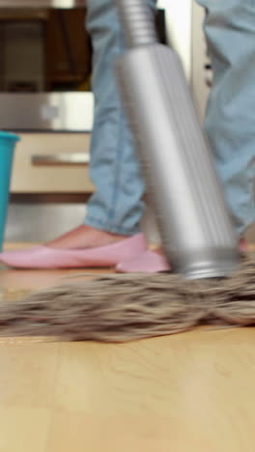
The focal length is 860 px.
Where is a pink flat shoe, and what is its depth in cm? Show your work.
Location: (155, 262)
Edges: (116, 268), (246, 245)
Size in the image = √((246 − 116)² + (268 − 245)²) = 132 px
Physical size ≈ 22.5 cm
Depth = focal length × physical size ÷ size in the image = 860 × 22.5 ÷ 132 = 146.6 cm
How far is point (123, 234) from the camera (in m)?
1.776
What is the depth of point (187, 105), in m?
1.346
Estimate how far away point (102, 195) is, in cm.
175.1
